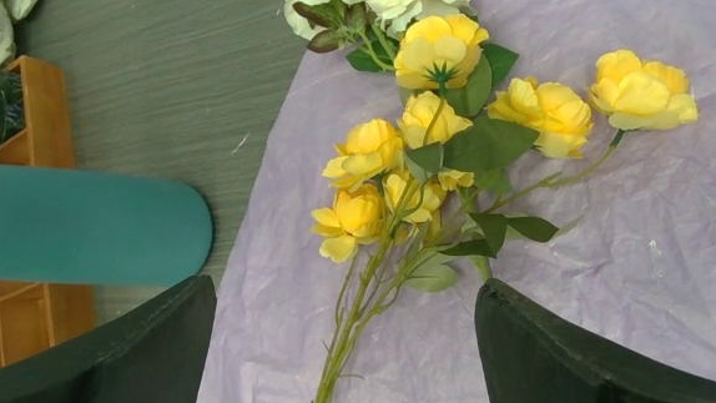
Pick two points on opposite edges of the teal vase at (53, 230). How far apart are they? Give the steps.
Physical size ≈ 8.1 cm
Edges: (50, 281), (57, 169)
Apparent size = √((57 − 50)² + (281 − 169)²) = 112 px
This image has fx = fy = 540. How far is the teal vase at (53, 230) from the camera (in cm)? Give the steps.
Depth = focal length × physical size / apparent size = 540 × 8.1 / 112 = 39.1 cm
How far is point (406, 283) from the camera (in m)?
0.378
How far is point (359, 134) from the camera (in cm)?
36.9
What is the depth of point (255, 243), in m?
0.471
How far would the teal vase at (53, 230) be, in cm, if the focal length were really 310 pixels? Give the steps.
Depth = focal length × physical size / apparent size = 310 × 8.1 / 112 = 22.4 cm
